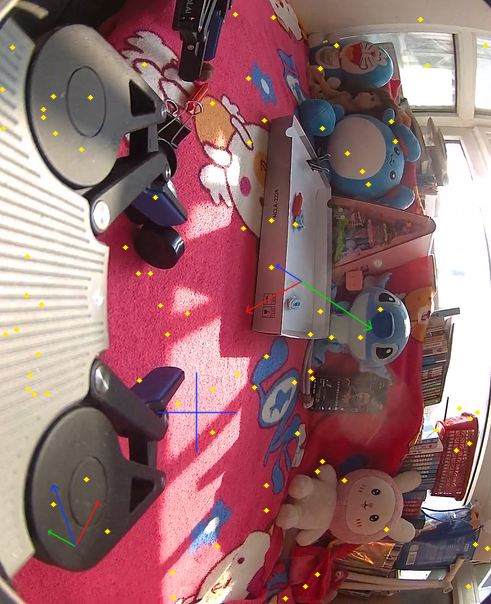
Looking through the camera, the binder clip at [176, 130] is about 18.3 centimetres away.
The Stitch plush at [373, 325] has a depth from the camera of 45.5 centimetres.
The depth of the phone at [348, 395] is 52.6 centimetres.
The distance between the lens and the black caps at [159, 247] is 16.6 centimetres.
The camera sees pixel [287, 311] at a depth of 40.2 centimetres.
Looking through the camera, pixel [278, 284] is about 30.4 centimetres away.
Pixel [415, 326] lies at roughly 53.3 centimetres from the camera.
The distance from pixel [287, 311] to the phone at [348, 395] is 26.2 centimetres.
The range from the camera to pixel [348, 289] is 52.7 centimetres.
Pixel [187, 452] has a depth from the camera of 21.2 centimetres.
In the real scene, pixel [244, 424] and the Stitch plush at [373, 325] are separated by 28.6 centimetres, point to point.
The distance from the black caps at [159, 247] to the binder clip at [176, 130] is 9.8 centimetres.
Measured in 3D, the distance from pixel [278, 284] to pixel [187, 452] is 19.3 centimetres.
